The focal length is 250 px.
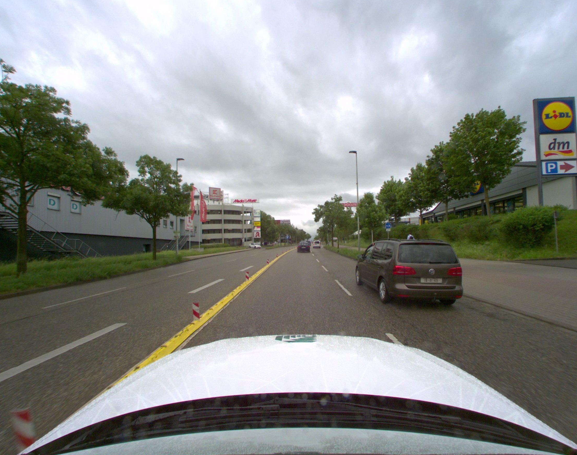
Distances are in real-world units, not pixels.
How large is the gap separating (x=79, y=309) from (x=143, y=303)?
1.38 meters

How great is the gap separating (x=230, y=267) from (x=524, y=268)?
15100 mm

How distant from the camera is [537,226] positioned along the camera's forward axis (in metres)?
14.0

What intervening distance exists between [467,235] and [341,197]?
93.4 ft

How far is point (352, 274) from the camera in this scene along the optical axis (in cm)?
1168

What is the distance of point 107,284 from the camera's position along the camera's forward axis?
10.9m

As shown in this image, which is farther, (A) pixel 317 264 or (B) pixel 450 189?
(B) pixel 450 189

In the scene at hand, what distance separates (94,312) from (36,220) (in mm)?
27915

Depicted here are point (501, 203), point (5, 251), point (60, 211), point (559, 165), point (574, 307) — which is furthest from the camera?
point (501, 203)

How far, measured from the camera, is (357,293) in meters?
7.37

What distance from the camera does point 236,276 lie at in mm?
11251

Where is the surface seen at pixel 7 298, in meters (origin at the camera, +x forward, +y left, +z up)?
(8.58, 9.50, -2.39)

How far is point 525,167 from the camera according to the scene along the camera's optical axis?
26499 millimetres

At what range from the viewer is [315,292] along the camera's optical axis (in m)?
7.33

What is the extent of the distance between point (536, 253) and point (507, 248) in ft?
6.62

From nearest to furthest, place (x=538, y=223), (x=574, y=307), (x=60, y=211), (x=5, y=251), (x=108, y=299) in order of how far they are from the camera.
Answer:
(x=574, y=307) → (x=108, y=299) → (x=538, y=223) → (x=5, y=251) → (x=60, y=211)

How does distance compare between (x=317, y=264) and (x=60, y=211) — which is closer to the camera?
(x=317, y=264)

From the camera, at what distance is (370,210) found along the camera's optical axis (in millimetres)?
19293

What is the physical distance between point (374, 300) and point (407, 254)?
1.68 m

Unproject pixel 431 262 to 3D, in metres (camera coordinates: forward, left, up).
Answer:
(5.52, -3.19, -0.78)

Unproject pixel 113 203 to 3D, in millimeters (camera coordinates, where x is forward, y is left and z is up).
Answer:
(19451, 13294, 1794)

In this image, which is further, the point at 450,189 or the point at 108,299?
the point at 450,189

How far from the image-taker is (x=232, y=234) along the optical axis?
258 feet
